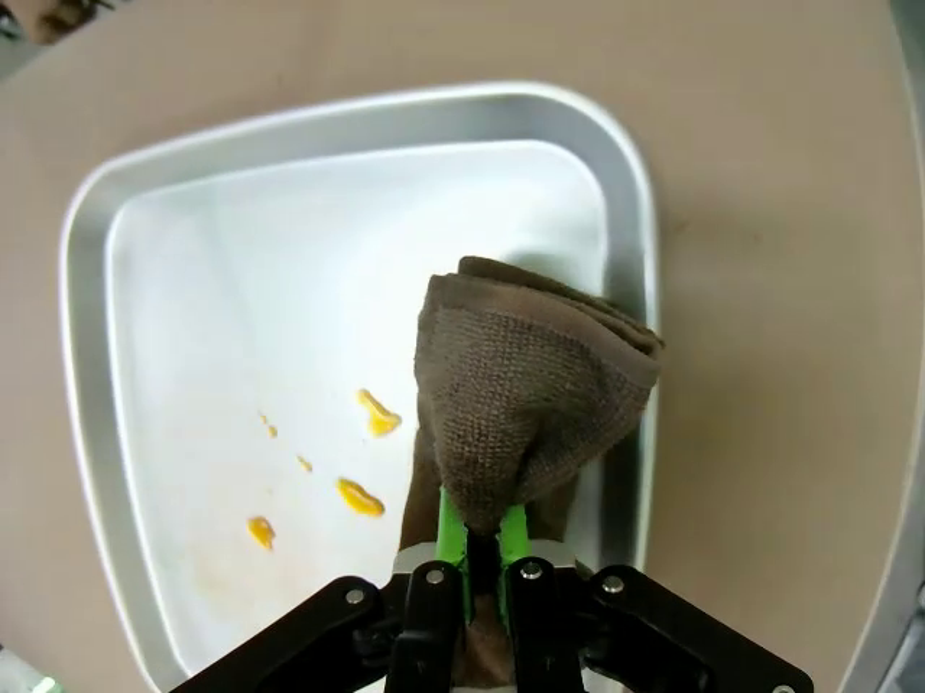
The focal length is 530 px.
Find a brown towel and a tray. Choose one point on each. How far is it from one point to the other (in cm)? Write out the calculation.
Brown towel: at (535, 374), depth ≈ 11.5 cm
Tray: at (249, 263), depth ≈ 23.3 cm
Difference across the image ≈ 12.6 cm
Depth difference = 23.3 - 11.5 = 11.8 cm
Total distance = sqrt(difference across the image^2 + depth difference^2) = sqrt(12.6^2 + 11.8^2) = 17.3 cm
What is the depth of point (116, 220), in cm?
24.5
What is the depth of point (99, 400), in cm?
25.1
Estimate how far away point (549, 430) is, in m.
0.118
